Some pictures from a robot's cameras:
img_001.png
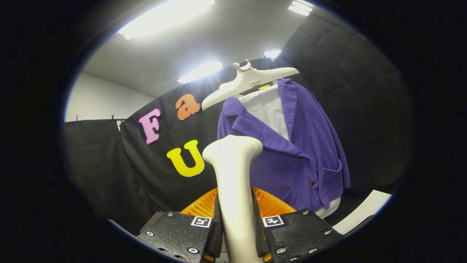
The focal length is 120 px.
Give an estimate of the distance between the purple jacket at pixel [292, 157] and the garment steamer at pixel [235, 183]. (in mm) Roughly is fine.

269 mm

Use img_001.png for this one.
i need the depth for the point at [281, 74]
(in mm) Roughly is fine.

370 mm

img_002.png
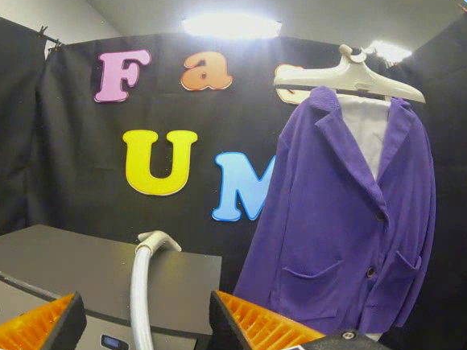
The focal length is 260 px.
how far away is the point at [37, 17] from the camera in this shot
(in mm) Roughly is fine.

1162 mm

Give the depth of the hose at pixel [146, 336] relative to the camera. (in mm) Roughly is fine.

243 mm

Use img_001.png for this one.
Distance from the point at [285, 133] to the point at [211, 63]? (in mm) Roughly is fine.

3025 mm

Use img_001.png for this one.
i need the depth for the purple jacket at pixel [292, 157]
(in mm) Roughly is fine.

325 mm

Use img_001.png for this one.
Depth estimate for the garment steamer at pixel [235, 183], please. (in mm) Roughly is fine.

115 mm

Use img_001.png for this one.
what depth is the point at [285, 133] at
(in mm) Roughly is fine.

340 mm

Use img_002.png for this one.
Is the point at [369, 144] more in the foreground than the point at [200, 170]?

yes

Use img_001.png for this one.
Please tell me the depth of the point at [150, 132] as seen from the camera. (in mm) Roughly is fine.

889 mm

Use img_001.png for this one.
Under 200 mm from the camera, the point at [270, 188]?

no

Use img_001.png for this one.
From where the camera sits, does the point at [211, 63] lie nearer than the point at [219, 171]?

no

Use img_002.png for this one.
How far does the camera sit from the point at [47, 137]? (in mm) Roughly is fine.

914 mm

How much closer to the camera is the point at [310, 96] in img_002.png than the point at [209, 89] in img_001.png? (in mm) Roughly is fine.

464 mm

